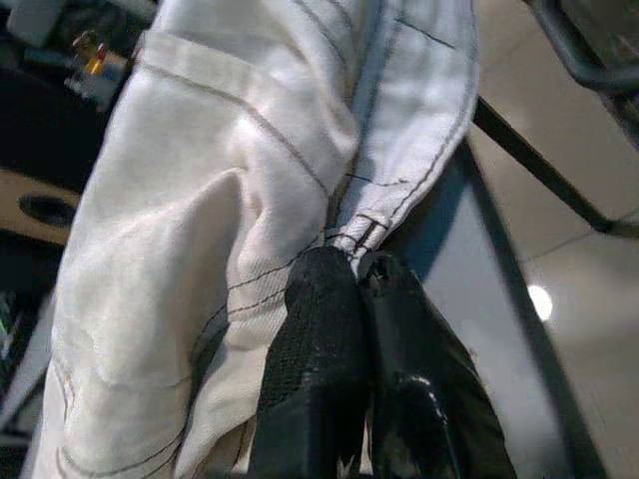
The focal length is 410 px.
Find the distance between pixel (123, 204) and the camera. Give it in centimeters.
10.8 cm
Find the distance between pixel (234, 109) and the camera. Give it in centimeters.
9.6 cm
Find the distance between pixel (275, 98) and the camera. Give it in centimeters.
9.3 cm
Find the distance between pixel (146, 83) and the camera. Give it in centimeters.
9.9 cm
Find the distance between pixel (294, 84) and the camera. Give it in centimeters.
9.3 cm
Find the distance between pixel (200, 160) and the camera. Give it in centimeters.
10.2 cm
